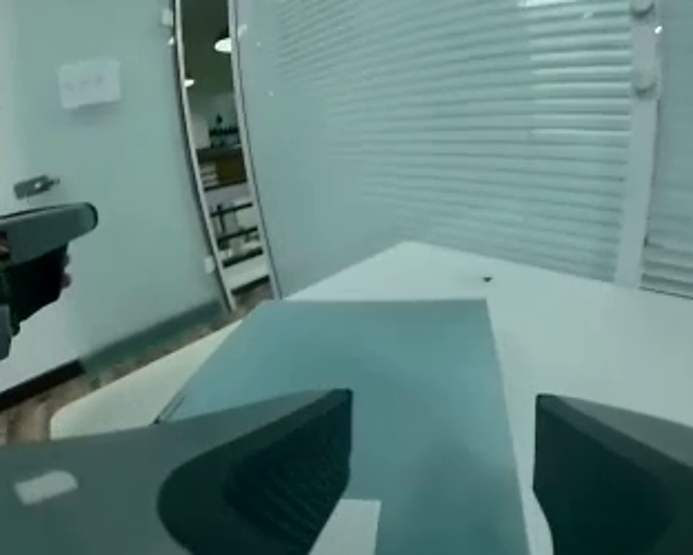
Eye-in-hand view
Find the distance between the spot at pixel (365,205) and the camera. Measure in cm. 71.8 centimetres
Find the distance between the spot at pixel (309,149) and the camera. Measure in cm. 80.5 centimetres
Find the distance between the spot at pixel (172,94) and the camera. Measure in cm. 151.2 centimetres
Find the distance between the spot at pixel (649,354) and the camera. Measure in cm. 24.4 centimetres
